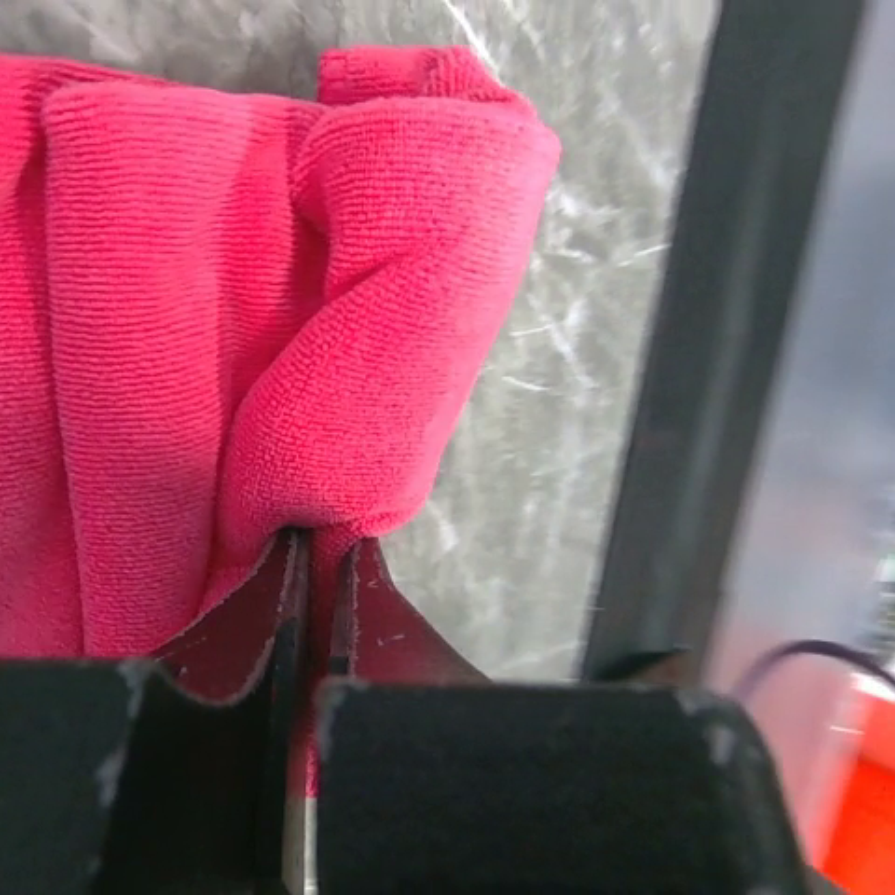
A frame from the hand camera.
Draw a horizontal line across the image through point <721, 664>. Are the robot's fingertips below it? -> No.
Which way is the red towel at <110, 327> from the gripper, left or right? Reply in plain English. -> Easy: left.
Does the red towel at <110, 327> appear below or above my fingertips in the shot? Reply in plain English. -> The red towel at <110, 327> appears above the fingertips in the shot.
